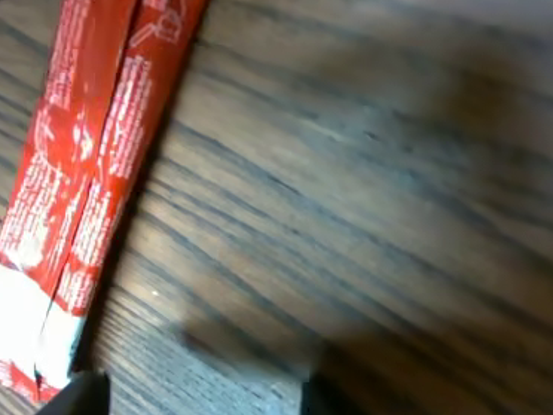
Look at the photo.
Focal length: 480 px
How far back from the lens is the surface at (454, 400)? ~0.090 m
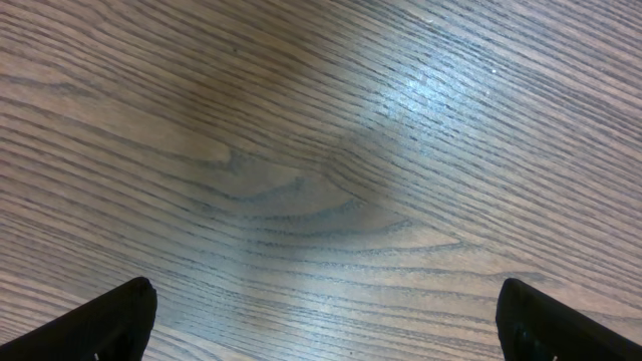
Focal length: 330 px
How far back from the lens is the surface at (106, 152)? ~0.169 m
